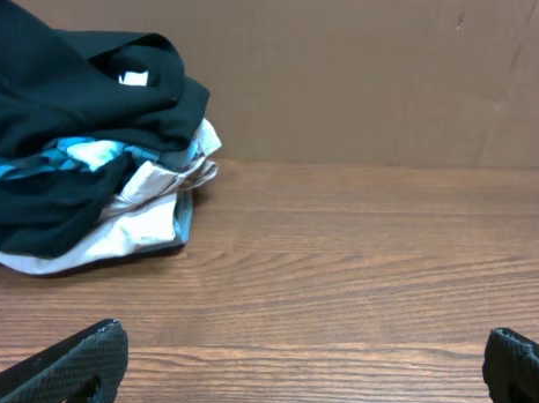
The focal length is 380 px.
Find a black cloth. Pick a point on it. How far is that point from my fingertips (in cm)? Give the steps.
Where the fingertips would meet: pixel (304, 341), depth ≈ 9.5 cm
Black cloth: pixel (34, 219), depth ≈ 30.6 cm
Ahead = object depth - fingertip depth = 30.6 - 9.5 = 21.1 cm
Right of the fingertips ≈ -22.5 cm
Down from the fingertips ≈ -2.5 cm
Total distance = √(ahead² + right² + down²) = √(21.1² + (-22.5)² + (-2.5)²) = 30.9 cm
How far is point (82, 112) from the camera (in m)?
0.31
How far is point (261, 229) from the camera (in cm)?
44.0
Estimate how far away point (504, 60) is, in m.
0.55
